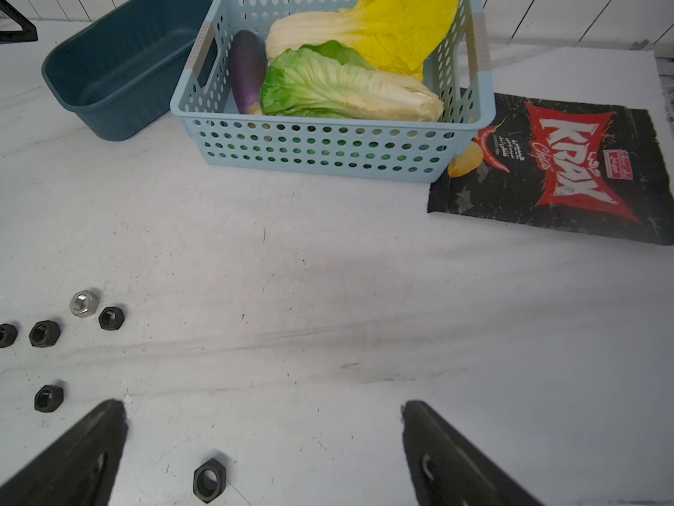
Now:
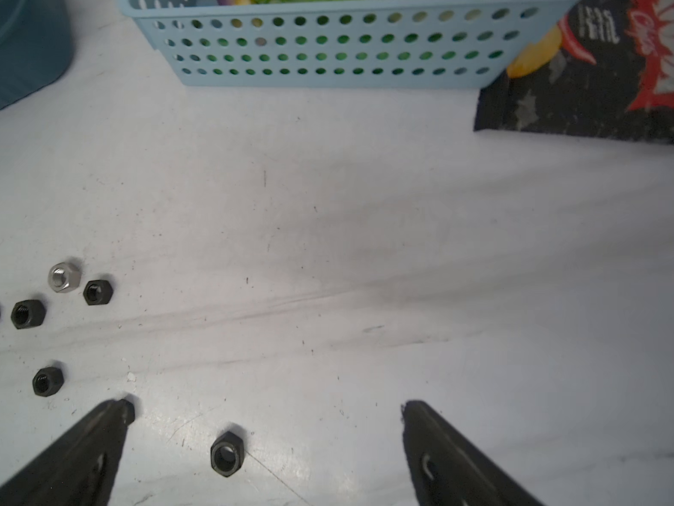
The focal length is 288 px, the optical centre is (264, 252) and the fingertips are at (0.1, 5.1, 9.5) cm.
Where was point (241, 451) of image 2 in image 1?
[223, 479]
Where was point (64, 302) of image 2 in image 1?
[78, 326]
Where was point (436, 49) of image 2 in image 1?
[392, 153]
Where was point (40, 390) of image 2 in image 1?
[40, 406]
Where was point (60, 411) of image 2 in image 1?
[53, 430]
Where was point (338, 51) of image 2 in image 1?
[323, 149]
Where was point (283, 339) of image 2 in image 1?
[270, 371]
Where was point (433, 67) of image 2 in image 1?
[393, 165]
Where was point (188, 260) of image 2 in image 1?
[194, 296]
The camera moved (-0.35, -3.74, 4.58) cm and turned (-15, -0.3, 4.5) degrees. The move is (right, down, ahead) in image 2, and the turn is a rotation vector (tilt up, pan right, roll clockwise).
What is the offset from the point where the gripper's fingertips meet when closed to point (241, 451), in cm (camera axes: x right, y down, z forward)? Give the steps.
In image 1: (223, 479)
Lens distortion: small
Without the rotation = (223, 479) rotated by (15, 0.3, -4.5) degrees = (243, 378)
Disparity in y = 378 - 451 = -73 px
Pixels from centre = 378 - 252 = 126 px
Depth = (focal length · move down - pixels from centre · move ahead) / disparity = (288 · (-3.74) - 126 · 4.58) / (-73) = (-1077.12 - 577.08) / (-73) = -1654.2 / (-73) = 22.7 cm
Right of the camera ≈ -1.8 cm
Down from the camera ≈ 14.6 cm
Offset = (right, down, depth) - fingertips = (-1.8, 14.6, 22.7) - (0.1, 5.1, 9.5) = (-1.9, 9.5, 13.2) cm
Between the fingers? no
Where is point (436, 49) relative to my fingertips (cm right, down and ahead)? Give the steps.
In image 1: (392, 153)
Lens distortion: small
Without the rotation = (392, 153) rotated by (15, 0.3, -4.5) degrees = (400, 46)
Disparity in x = 400 - 436 = -36 px
Pixels from centre = 400 - 264 = 136 px
Depth = (focal length · move right - pixels from centre · move ahead) / disparity = (288 · (-0.35) - 136 · 4.58) / (-36) = (-100.8 - 622.88) / (-36) = -723.68 / (-36) = 20.1 cm
Right of the camera ≈ 12.0 cm
Down from the camera ≈ -13.2 cm
Offset = (right, down, depth) - fingertips = (12.0, -13.2, 20.1) - (0.1, 5.1, 9.5) = (11.9, -18.3, 10.6) cm
Between the fingers? no
